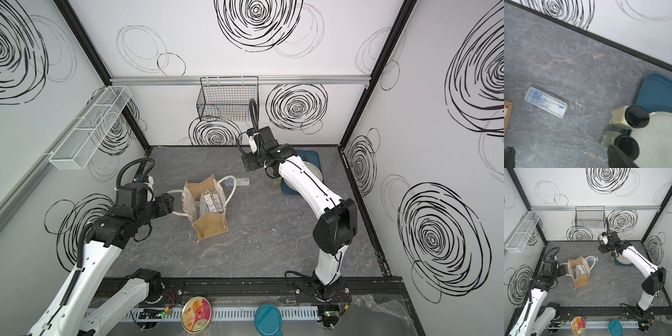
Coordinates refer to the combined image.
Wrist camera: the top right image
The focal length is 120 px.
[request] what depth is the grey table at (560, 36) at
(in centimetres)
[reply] ~41.1 centimetres.
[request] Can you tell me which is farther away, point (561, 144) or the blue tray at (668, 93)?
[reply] The blue tray at (668, 93).
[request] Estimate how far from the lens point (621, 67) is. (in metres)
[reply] ~0.415 metres.
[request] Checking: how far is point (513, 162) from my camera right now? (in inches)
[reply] ~3.2 inches.
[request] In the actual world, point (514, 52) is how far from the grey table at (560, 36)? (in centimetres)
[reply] ~17.0 centimetres.
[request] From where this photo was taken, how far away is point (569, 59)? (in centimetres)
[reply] ~39.1 centimetres.
